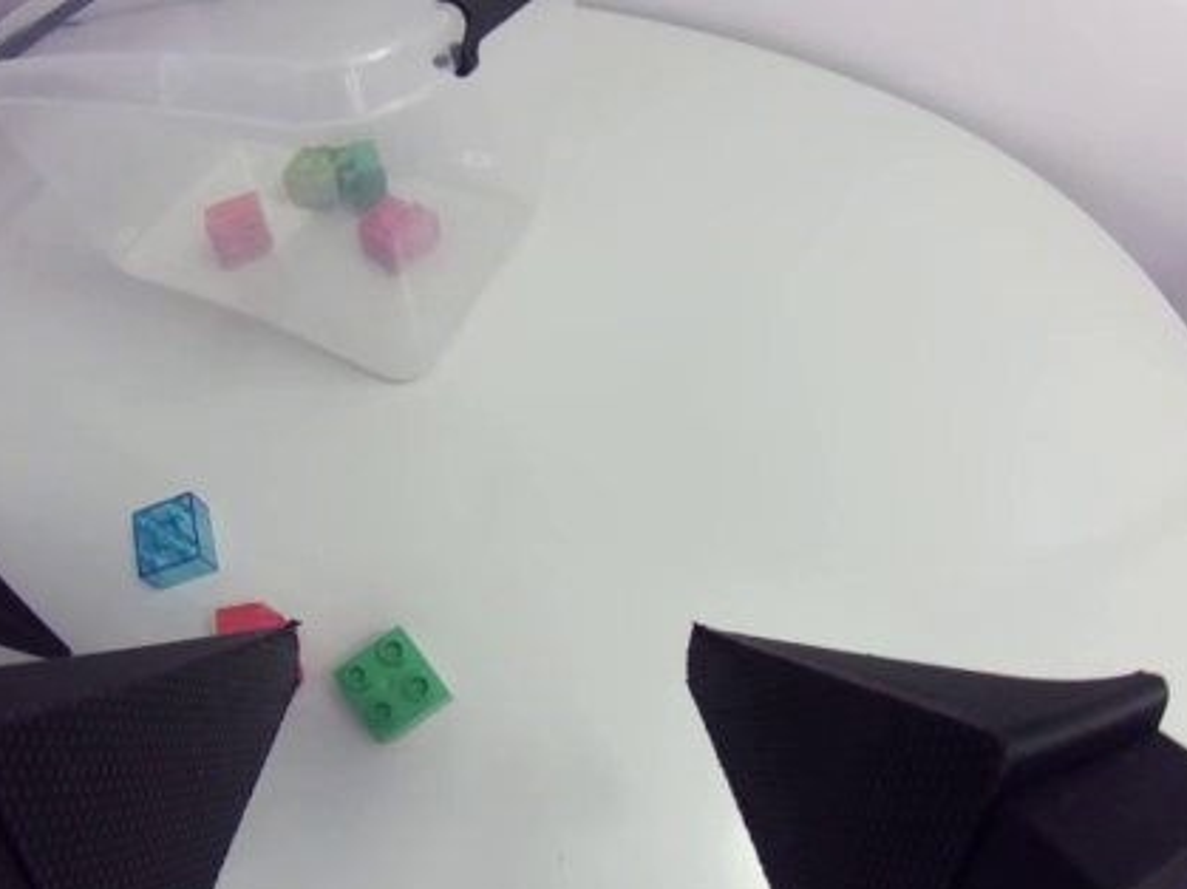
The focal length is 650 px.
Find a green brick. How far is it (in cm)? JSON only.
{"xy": [392, 683], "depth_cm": 22.0}
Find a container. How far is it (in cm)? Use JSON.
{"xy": [177, 103], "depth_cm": 14.0}
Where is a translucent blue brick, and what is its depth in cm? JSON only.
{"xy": [171, 525], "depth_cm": 24.7}
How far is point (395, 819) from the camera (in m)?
0.216
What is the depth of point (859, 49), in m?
0.412
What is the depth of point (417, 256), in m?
0.226
